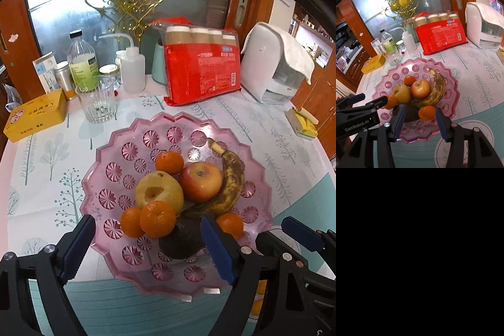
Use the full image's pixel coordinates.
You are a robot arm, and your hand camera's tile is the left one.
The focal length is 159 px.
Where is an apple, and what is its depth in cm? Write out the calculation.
Location: (200, 181)
Edge pixels: (194, 162), (209, 200)
Size in the image = sqrt((209 - 194)^2 + (200 - 162)^2) = 41 px
True size ≈ 6.0 cm
Depth = focal length * true size / size in the image = 159 * 6.0 / 41 = 23.3 cm
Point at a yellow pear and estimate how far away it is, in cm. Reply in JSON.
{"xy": [160, 188], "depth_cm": 20.5}
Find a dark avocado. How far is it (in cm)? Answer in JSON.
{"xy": [180, 245], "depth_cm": 17.0}
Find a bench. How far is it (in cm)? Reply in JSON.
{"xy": [44, 168], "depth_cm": 28.6}
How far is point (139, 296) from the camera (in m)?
0.189
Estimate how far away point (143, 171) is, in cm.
26.5
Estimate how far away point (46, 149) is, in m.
0.307
